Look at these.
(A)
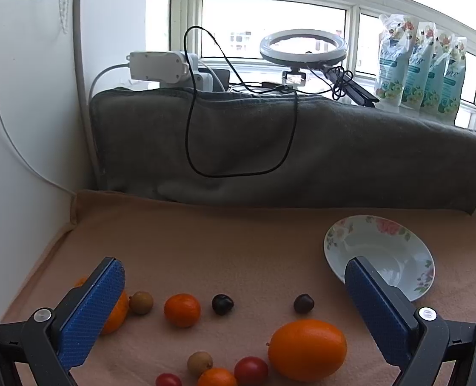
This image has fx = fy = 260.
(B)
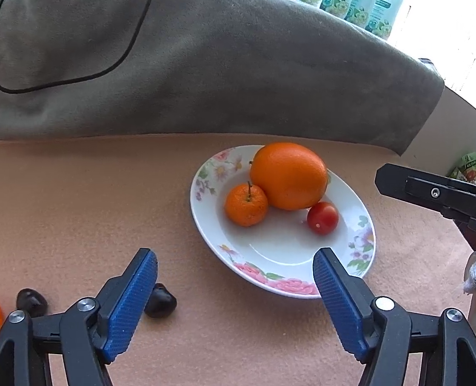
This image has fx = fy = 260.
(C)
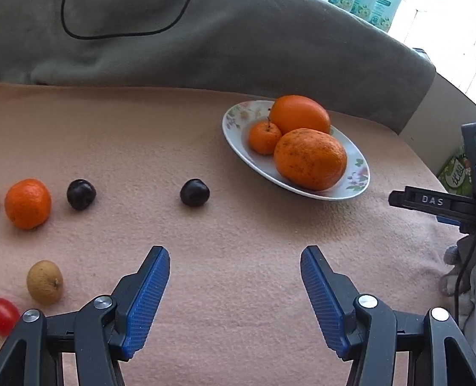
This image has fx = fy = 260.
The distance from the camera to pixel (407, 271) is 21.7cm.
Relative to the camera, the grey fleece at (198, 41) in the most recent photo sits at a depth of 27.9cm.
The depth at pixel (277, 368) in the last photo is 13.6cm.
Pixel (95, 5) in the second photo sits 16.3cm from the camera.
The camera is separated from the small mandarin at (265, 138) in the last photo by 27.4cm.
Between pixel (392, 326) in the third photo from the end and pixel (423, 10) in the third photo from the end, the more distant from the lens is pixel (423, 10) in the third photo from the end.
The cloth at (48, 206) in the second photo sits 19.5cm from the camera.
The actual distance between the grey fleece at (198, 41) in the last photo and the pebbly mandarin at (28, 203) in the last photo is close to 25.8cm.
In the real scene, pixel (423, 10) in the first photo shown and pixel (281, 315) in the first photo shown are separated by 137.0cm, point to point.
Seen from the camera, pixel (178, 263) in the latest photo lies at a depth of 17.8cm.
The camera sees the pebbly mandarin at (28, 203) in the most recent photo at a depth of 14.5cm.
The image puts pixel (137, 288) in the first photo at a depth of 30.7cm.
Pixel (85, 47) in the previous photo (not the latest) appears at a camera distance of 18.8cm.
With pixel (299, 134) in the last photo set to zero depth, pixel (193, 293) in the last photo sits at -7.3cm.
